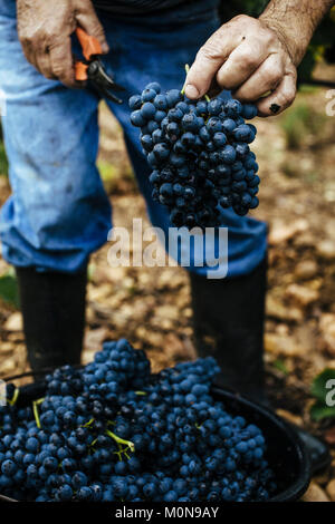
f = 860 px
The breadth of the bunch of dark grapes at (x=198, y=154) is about 129 mm.
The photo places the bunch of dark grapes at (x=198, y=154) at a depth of 889 mm.
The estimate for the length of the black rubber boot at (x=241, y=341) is 354 mm.
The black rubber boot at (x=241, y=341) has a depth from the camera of 1323 mm.
